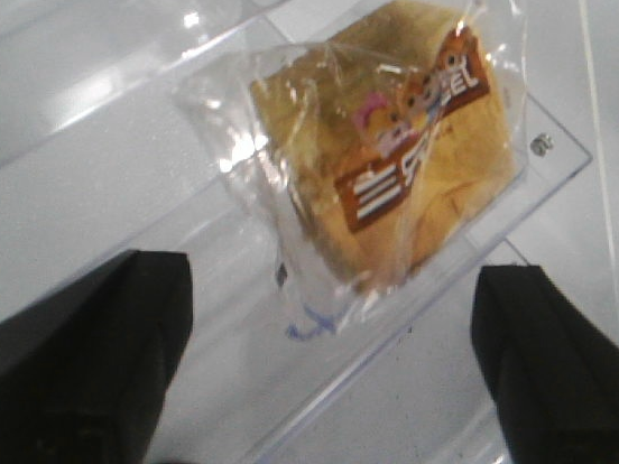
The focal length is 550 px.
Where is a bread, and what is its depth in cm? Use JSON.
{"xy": [390, 136], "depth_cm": 15.2}
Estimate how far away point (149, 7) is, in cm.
37.3
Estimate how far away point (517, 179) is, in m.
0.21
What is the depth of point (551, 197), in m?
0.34
